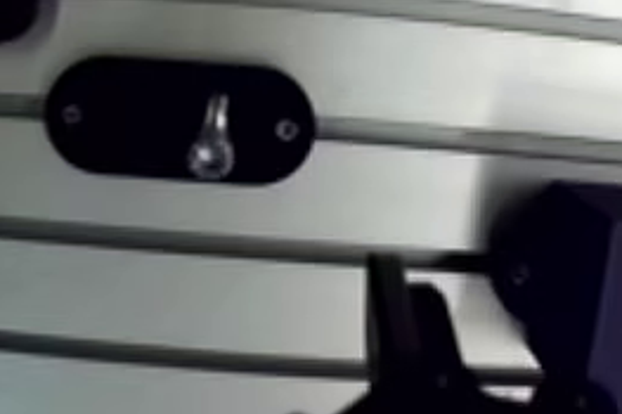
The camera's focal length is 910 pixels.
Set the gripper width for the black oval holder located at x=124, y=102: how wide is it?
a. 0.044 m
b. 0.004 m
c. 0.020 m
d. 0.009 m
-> a.
